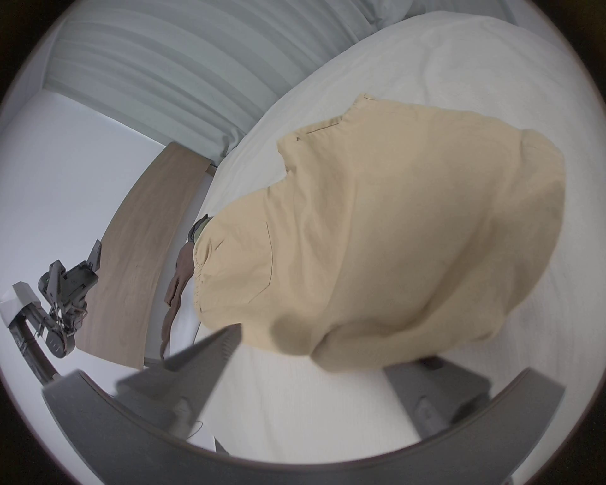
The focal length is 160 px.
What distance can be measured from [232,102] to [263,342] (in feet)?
4.39

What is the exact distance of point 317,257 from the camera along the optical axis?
0.411ft

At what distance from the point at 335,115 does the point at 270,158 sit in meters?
0.20

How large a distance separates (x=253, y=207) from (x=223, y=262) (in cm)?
10.8

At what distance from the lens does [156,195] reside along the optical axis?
80.7 centimetres

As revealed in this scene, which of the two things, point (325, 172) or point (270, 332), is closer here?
point (270, 332)

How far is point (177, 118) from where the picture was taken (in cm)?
81.5

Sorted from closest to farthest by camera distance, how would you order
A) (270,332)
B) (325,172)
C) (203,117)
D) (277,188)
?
(270,332), (325,172), (277,188), (203,117)

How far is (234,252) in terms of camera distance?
9.62 inches

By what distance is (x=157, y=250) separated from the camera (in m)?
0.73

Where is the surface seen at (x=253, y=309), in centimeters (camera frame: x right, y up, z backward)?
(-4.7, -6.5, -15.0)

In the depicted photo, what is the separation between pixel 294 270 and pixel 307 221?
0.05 metres

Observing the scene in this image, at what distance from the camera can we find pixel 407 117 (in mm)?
133

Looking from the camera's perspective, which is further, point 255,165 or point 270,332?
point 255,165

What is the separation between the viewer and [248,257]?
21.9 cm

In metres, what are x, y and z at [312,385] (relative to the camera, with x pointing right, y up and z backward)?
(0.009, -0.121, -0.113)

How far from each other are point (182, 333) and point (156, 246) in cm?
70.7

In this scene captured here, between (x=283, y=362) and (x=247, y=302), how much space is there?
73 millimetres

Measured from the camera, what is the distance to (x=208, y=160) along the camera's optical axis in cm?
118.1

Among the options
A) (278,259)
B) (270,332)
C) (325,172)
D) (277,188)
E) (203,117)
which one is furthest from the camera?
(203,117)

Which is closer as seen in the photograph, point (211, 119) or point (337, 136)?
point (337, 136)

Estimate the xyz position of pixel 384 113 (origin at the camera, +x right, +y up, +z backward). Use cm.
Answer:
(10.1, 15.9, -15.5)

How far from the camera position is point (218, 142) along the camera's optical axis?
1048 mm
